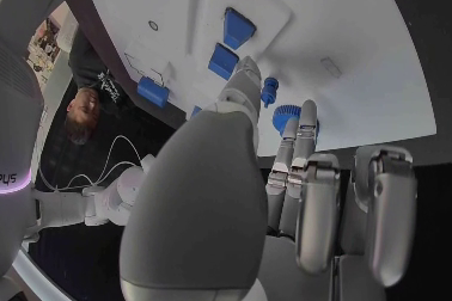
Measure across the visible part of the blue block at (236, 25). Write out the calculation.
True size ≈ 2.0 cm
Edges: (224, 43), (243, 16)
Apparent size = √((243 - 224)² + (43 - 16)²) = 33 px
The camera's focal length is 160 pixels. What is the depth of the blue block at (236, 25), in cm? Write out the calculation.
Depth = focal length × true size / apparent size = 160 × 2.0 / 33 = 9.7 cm
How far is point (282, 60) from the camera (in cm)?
13.1
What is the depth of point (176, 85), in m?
0.266
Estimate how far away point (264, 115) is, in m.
0.228
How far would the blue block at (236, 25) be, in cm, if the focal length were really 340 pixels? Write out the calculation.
Depth = focal length × true size / apparent size = 340 × 2.0 / 33 = 20.6 cm
